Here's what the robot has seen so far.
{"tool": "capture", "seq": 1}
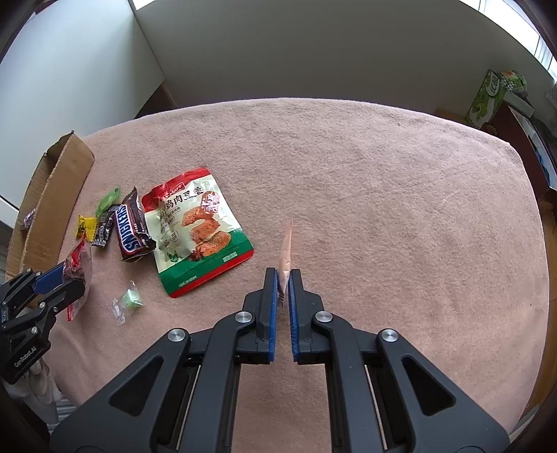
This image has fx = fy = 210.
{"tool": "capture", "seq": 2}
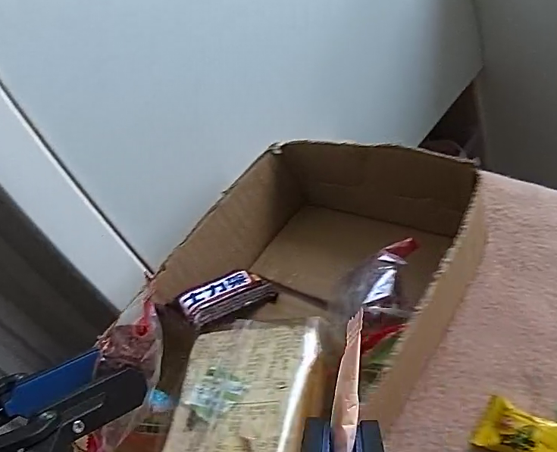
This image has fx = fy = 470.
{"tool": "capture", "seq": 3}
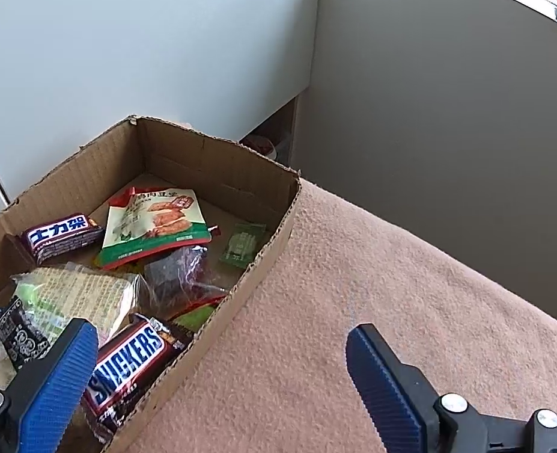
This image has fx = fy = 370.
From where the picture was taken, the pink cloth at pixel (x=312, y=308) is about 25.8 centimeters away.
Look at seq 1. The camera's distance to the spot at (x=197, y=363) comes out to 6.0 centimeters.
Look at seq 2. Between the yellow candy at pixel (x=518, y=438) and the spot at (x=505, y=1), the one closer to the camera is the yellow candy at pixel (x=518, y=438).
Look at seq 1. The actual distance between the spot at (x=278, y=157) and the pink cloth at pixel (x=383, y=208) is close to 9.5 centimeters.
